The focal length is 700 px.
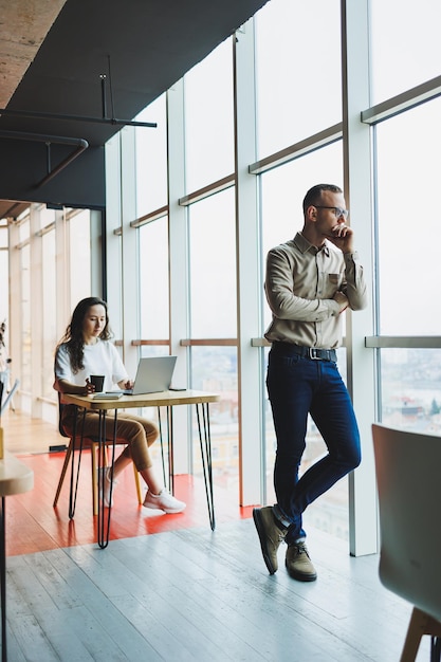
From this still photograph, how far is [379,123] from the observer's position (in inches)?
140

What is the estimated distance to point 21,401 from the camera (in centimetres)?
690

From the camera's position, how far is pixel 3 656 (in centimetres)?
220

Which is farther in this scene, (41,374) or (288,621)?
(41,374)

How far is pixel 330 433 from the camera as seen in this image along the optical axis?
318 cm

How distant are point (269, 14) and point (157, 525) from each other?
3298 millimetres

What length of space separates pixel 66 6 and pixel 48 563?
3.21 meters

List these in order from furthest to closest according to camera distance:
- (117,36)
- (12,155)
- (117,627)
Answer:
1. (12,155)
2. (117,36)
3. (117,627)

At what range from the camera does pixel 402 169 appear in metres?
3.42

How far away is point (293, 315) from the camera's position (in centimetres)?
310

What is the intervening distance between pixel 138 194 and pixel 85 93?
54.9 inches

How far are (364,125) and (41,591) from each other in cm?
270

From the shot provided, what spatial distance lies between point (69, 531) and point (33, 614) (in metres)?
1.27

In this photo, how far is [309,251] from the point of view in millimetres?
3277

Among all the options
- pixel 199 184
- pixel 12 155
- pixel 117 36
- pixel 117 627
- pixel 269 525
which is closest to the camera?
pixel 117 627

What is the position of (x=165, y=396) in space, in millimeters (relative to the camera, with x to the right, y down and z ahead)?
(-308, 364, 3895)

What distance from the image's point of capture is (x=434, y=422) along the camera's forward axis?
318 cm

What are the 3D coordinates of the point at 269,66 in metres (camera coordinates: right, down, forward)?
(0.32, -1.73, 4.53)

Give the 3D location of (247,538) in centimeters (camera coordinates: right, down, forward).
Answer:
(15, 114, 382)

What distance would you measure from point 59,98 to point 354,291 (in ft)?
12.3

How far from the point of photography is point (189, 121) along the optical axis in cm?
576

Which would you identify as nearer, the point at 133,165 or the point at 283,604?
the point at 283,604
